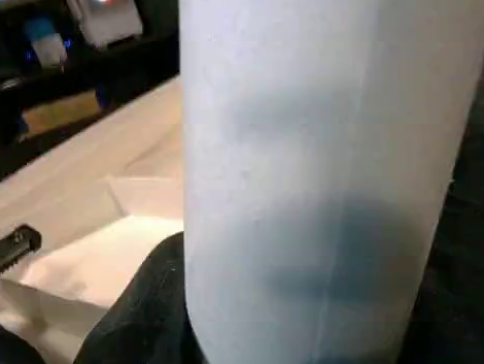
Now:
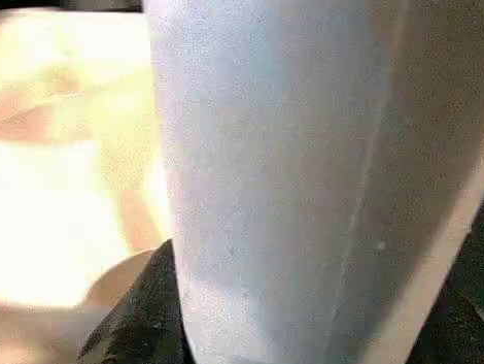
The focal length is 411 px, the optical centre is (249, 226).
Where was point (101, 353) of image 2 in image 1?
on the gripper
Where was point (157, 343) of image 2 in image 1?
on the gripper
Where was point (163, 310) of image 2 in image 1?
on the gripper
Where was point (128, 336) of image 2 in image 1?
on the gripper
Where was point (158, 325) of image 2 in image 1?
on the gripper
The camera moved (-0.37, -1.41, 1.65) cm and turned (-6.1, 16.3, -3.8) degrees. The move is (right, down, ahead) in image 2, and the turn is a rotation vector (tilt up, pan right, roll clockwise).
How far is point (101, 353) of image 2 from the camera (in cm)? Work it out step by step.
Same point in image 1: it moves with the camera, so can't triangulate
Depth by eye ≈ 6.4 cm
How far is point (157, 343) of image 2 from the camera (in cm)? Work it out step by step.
Same point in image 1: it moves with the camera, so can't triangulate
Depth by eye ≈ 6.7 cm
